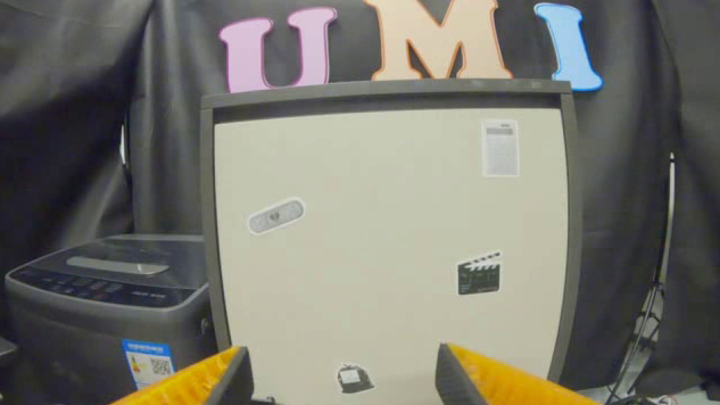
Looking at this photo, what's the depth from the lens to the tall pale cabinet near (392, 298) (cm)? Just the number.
34.8
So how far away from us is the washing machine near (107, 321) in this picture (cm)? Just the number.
34.7
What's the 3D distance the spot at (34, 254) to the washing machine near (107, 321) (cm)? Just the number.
44.7
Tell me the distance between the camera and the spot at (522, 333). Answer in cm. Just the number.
34.7
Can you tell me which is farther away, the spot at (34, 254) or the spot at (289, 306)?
spot at (34, 254)
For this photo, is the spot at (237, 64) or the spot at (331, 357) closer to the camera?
spot at (331, 357)
